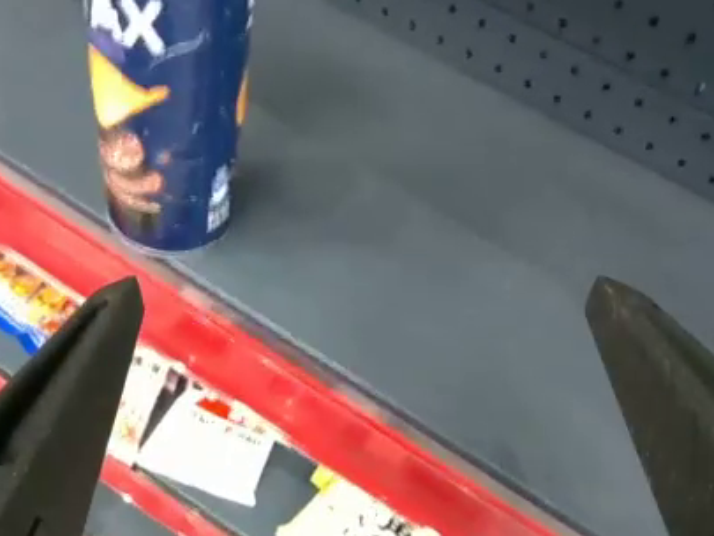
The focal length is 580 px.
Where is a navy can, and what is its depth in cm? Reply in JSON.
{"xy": [168, 46], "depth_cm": 18.6}
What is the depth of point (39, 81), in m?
0.352
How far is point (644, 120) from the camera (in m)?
0.414
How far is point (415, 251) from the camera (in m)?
0.334
